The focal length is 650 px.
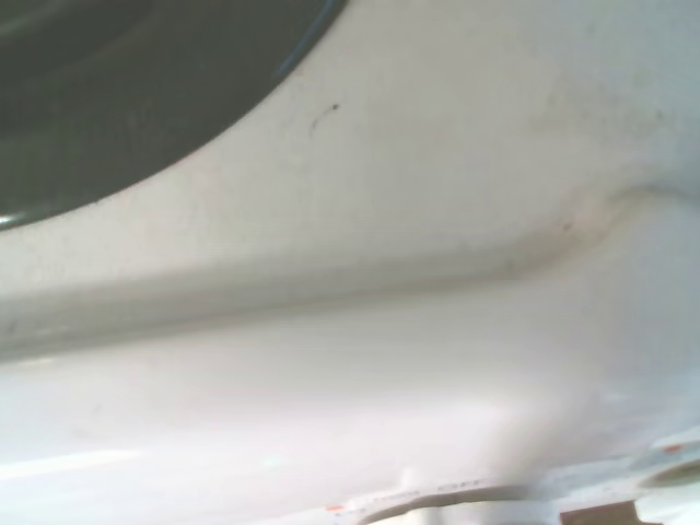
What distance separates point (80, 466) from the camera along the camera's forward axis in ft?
0.338

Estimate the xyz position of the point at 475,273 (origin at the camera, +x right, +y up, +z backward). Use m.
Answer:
(0.020, -0.001, -0.111)

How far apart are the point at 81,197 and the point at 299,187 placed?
3.7 centimetres

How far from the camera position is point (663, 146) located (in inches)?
4.59

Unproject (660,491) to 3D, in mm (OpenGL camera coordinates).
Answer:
(71, -53, -156)

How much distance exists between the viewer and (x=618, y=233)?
10.6cm

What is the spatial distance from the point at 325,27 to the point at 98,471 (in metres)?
0.082

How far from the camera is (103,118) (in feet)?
0.364

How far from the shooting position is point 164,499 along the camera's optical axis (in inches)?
4.42

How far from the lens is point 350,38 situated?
11.5 cm

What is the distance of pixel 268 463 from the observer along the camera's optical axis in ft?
0.353

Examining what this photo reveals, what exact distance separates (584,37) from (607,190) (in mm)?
27

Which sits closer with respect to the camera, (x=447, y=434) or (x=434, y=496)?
(x=447, y=434)

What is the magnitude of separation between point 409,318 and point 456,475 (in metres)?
0.037

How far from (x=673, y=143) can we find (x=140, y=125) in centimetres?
9.2

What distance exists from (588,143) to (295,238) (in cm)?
5.4

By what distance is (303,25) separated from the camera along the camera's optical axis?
113 mm

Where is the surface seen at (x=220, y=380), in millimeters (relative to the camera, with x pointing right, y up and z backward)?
(-22, -18, -102)

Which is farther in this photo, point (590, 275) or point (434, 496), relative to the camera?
point (434, 496)

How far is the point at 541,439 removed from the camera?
0.373ft
